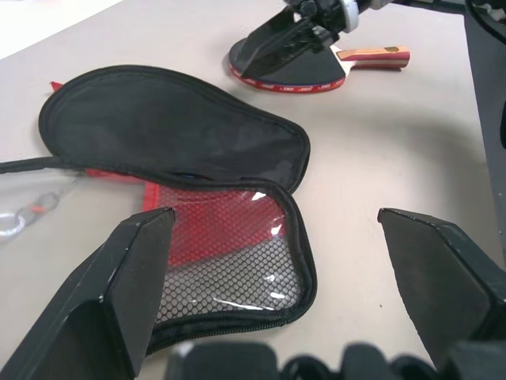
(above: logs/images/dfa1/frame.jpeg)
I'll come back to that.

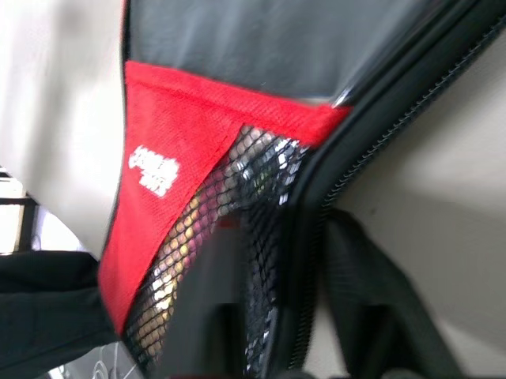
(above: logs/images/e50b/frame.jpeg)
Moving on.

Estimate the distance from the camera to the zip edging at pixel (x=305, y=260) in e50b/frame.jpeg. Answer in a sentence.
It's about 8.7 centimetres away.
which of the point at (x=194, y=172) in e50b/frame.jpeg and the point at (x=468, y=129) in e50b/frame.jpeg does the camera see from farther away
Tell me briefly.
Farther: the point at (x=194, y=172) in e50b/frame.jpeg
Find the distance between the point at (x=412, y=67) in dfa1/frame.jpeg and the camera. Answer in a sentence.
It's roughly 44.1 centimetres from the lens.
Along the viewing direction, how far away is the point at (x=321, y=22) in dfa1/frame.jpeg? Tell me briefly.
Maybe 30.8 centimetres.
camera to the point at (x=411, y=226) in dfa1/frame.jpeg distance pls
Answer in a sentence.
The point at (x=411, y=226) in dfa1/frame.jpeg sits about 8.6 centimetres away.
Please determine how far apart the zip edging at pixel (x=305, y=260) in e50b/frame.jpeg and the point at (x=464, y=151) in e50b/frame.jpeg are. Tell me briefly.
approx 5.1 centimetres
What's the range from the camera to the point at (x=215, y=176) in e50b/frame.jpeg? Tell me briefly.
Somewhere near 10.7 centimetres.
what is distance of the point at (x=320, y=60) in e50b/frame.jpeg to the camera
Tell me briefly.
Depth: 8.9 centimetres.
